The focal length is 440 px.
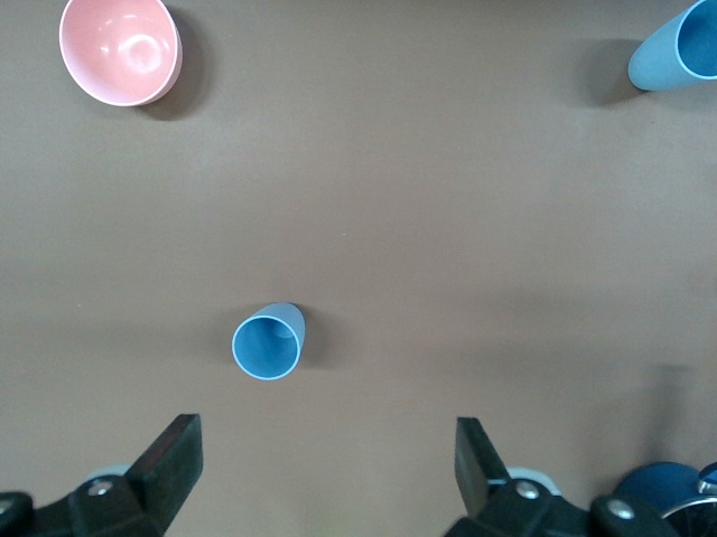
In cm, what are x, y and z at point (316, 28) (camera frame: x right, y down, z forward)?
(-5.5, -29.8, 52.9)

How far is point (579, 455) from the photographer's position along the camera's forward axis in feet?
2.053

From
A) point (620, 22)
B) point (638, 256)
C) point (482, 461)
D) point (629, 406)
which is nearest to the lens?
point (482, 461)

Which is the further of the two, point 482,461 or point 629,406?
point 629,406

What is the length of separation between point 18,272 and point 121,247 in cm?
15.5

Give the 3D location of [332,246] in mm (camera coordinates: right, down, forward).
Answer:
(-39, -31, 579)

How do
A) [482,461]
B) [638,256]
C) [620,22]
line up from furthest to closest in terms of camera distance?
[638,256]
[620,22]
[482,461]

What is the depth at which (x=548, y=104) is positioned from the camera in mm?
538

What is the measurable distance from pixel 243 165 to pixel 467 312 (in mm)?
357

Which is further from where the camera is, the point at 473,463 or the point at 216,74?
the point at 216,74

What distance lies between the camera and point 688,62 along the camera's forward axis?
50.0 cm

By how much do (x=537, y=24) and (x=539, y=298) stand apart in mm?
344

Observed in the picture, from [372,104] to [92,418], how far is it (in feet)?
1.980

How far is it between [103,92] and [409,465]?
25.16 inches

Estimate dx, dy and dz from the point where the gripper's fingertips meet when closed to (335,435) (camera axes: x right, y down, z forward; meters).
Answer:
(-0.027, 0.182, 0.467)

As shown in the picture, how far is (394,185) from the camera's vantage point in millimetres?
562

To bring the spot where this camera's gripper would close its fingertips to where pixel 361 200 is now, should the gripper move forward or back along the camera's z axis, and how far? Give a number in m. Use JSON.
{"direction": "forward", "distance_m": 0.403}

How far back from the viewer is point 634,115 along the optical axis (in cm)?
53.7

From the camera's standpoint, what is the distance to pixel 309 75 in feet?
1.770

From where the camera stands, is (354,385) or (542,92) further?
(354,385)

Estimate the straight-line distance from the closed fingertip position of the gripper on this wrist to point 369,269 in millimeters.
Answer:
424

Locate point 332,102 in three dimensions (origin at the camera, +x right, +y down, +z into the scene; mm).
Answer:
(-37, -212, 545)

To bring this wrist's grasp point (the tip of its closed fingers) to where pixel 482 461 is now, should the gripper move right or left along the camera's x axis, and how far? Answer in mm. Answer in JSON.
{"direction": "right", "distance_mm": 44}

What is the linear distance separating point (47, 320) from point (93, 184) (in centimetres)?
21.1

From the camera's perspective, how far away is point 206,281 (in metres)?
0.593

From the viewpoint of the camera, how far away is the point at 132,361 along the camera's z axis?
2.030 ft

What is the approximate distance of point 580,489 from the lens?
0.636 meters
